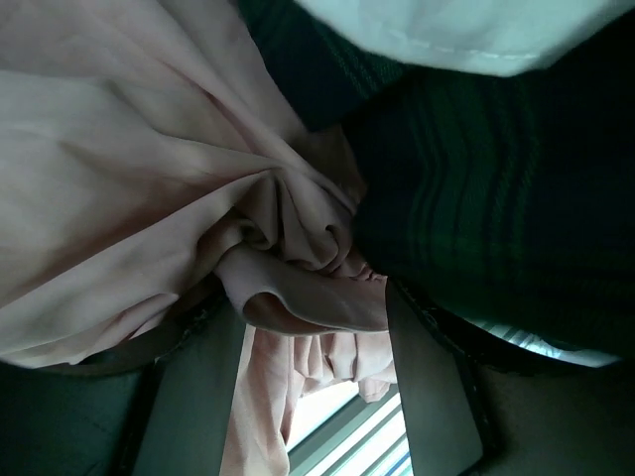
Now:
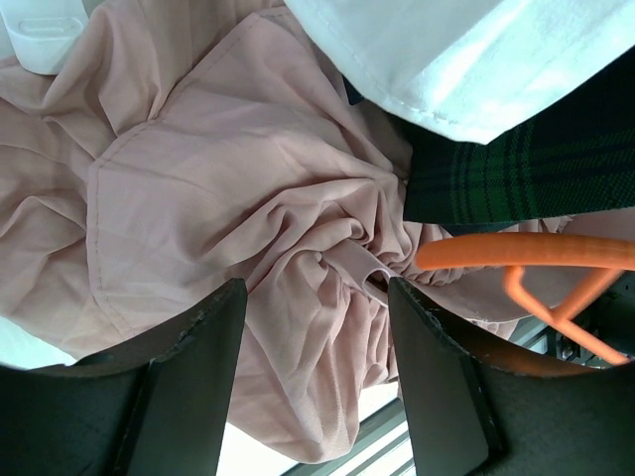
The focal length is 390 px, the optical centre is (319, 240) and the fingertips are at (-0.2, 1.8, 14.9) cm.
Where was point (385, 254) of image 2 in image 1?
[295, 261]
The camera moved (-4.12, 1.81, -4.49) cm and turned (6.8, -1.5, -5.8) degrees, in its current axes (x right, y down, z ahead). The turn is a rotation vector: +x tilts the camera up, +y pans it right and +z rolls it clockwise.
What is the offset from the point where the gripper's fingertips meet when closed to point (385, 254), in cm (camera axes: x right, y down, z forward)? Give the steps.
Match in image 1: (295, 261)
Lens distortion: small
Corrected for the turn = (295, 261) rotated by (-6.8, 1.5, 5.8) degrees = (301, 306)
Parallax in x = 301 - 385 = -84 px
Pixels from centre = 301 - 319 = -18 px
Depth = (focal length × move right - pixels from centre × move ahead) / parallax = (390 × (-4.12) - (-18) × (-4.49)) / (-84) = (-1606.8 - 80.82) / (-84) = -1687.62 / (-84) = 20.1 cm
Right of the camera = (x - centre x) × depth / focal length = (385 - 319) × 20.1 / 390 = 3.4 cm
Down from the camera = (y - centre y) × depth / focal length = (254 - 240) × 20.1 / 390 = 0.7 cm
Offset = (right, down, depth) - fingertips = (3.4, 0.7, 20.1) - (-0.2, 1.8, 14.9) = (3.6, -1.1, 5.2) cm
Between the fingers? no
